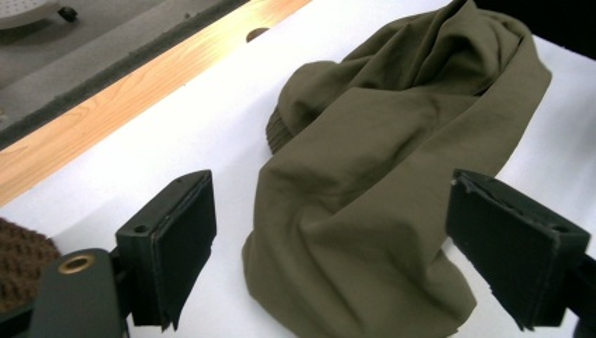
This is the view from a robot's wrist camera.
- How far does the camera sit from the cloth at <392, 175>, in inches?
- 6.6 in
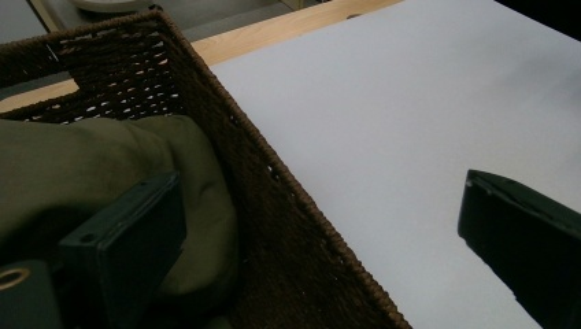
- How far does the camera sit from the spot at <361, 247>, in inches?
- 10.0 in
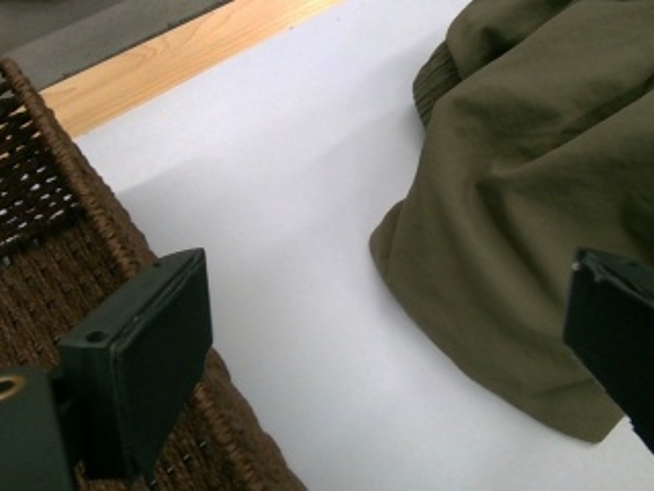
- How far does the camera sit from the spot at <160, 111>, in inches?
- 14.1 in
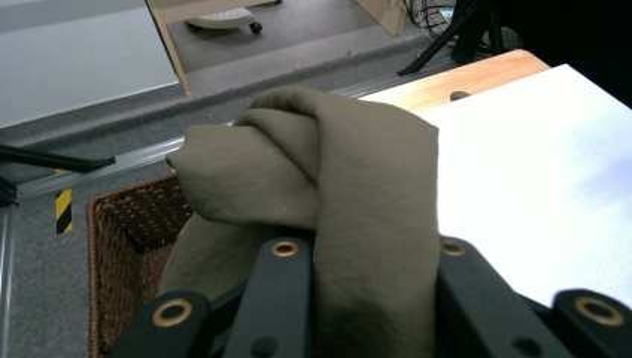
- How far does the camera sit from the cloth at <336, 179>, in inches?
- 3.0 in
